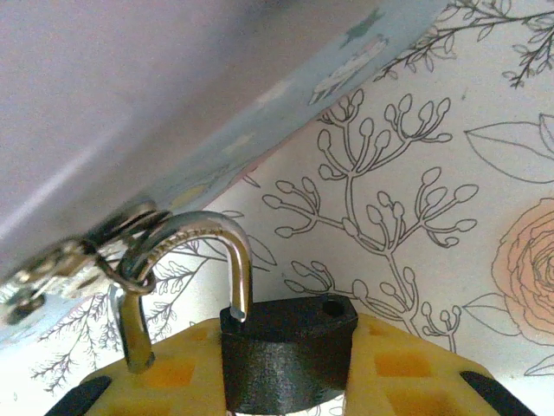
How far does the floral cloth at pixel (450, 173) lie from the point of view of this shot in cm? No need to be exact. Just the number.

9

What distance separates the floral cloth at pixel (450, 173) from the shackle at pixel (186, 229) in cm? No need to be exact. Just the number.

7

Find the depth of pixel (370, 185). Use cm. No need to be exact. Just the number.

9

